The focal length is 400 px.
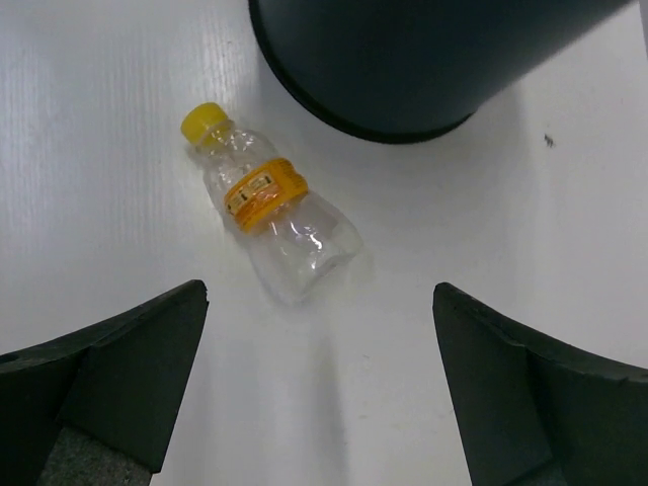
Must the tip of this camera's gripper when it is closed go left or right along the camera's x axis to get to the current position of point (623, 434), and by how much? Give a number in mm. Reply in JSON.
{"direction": "right", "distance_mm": 46}

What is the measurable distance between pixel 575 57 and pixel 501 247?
0.719 feet

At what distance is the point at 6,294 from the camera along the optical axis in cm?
25.5

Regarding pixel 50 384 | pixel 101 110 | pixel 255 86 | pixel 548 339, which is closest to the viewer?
pixel 50 384

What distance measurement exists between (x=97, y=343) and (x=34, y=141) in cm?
25.3

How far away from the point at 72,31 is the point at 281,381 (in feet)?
0.96

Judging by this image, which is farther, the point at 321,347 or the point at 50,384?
the point at 321,347

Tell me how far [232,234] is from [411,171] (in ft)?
0.52

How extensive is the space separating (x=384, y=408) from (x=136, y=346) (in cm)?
25.9

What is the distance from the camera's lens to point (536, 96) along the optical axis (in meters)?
0.38

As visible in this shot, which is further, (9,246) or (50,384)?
(9,246)

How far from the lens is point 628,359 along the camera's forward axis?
1.259 feet

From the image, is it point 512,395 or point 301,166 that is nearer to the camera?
point 512,395

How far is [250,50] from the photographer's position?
0.31 meters

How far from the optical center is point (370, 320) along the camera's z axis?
31.8 centimetres

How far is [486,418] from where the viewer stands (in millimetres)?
98

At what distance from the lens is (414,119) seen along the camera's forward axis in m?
0.30

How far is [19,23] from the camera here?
27.0 centimetres

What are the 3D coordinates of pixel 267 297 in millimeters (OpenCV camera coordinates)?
(-49, 43, 299)

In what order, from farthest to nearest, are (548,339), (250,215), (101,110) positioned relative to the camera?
(101,110), (250,215), (548,339)

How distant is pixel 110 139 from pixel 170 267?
3.95 inches

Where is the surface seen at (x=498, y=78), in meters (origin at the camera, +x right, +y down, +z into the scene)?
(0.103, -0.100, 0.245)

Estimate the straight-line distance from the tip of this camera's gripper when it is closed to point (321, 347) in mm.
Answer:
170

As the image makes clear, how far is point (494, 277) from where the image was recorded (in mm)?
352

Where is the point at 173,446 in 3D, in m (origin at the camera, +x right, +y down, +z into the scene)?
(-0.111, 0.143, 0.273)

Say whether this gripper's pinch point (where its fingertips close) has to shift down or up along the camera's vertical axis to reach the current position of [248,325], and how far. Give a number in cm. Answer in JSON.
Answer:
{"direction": "down", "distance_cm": 4.4}

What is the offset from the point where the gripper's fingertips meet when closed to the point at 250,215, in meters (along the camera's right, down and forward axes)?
(-0.047, -0.035, 0.106)
